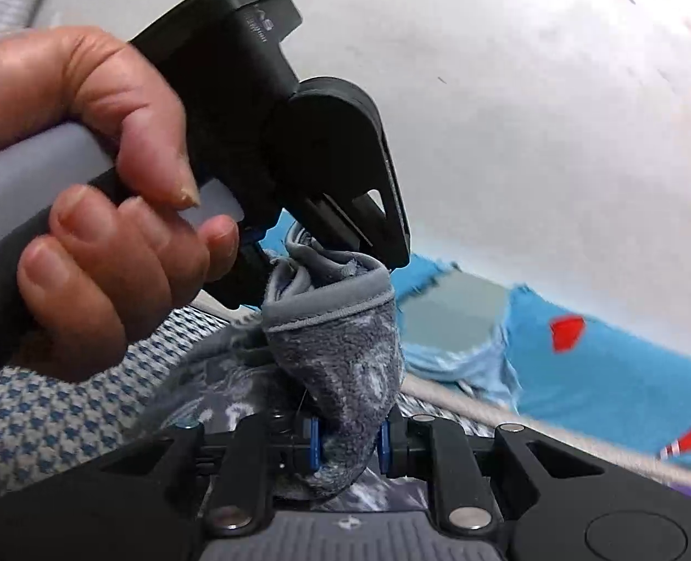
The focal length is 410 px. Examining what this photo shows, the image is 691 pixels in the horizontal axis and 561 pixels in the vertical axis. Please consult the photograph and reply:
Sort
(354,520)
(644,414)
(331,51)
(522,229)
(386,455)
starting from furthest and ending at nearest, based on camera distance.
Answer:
(331,51), (522,229), (644,414), (386,455), (354,520)

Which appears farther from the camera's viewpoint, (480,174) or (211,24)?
(480,174)

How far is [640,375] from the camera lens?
46.4cm

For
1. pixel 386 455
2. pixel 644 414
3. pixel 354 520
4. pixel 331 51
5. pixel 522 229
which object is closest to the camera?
pixel 354 520

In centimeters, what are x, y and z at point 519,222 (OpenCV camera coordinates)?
(27.2, -9.3, 60.1)

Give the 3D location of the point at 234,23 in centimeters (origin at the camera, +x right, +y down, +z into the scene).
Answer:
(-3.1, -7.3, 9.7)

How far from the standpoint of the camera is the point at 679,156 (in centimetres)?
50.1

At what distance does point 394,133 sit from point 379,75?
0.380 ft

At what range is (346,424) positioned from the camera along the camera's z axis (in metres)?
0.110

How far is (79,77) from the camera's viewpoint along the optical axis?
7.2 centimetres

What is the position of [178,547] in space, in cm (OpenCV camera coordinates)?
(-2.4, 3.7, 4.5)

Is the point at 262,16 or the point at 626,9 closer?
the point at 262,16

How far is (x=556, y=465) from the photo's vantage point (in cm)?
7.1

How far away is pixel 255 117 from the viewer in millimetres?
122

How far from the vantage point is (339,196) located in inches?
5.90

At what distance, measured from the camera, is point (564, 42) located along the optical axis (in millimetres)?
552

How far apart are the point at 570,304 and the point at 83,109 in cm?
65.5

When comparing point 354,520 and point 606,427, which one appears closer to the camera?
point 354,520

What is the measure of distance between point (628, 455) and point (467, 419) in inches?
9.90

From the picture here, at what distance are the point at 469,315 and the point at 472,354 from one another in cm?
5.4

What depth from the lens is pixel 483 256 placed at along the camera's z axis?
2.033 feet

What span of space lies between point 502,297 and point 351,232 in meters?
0.434

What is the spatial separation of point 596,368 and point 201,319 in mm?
557
